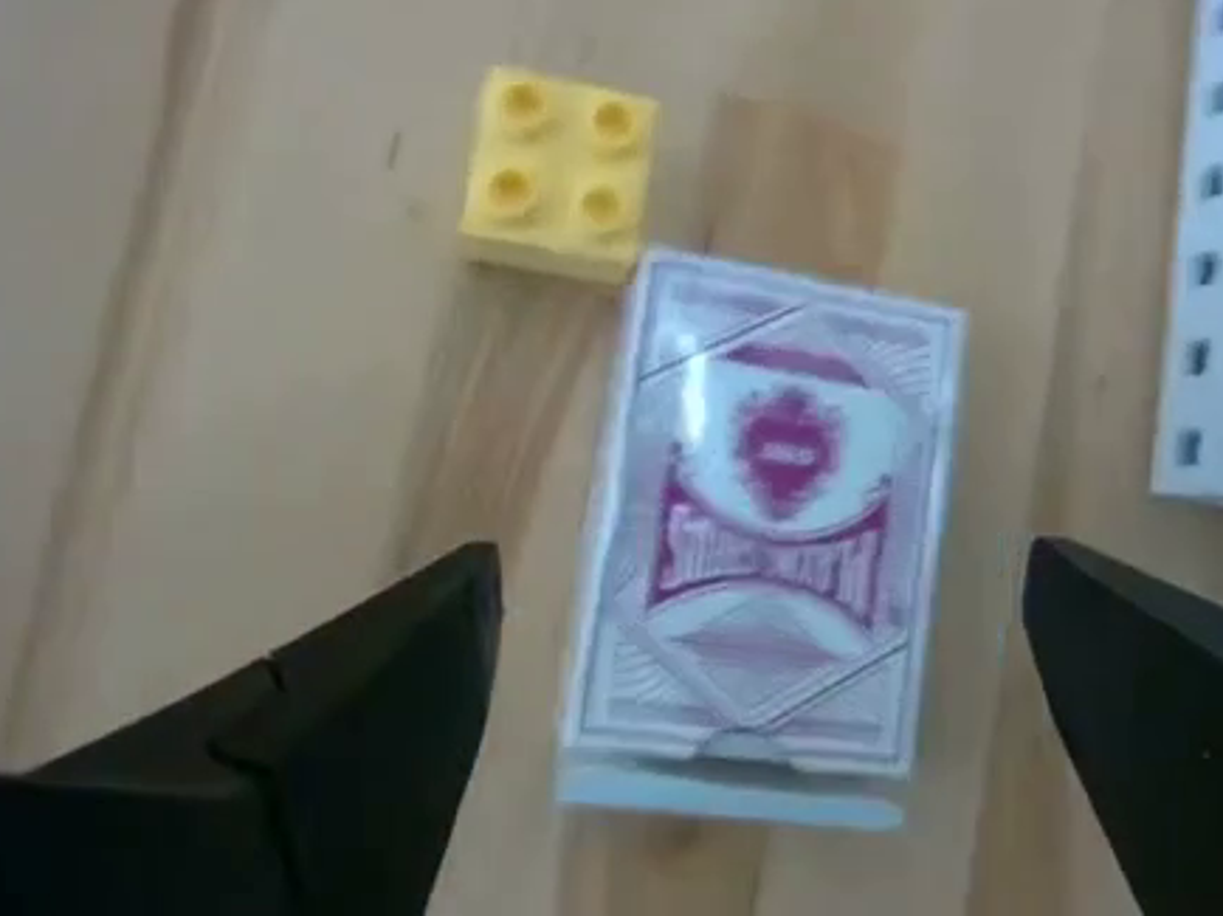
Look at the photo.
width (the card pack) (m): 0.066
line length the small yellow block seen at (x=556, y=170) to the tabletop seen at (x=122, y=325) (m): 0.084
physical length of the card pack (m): 0.099
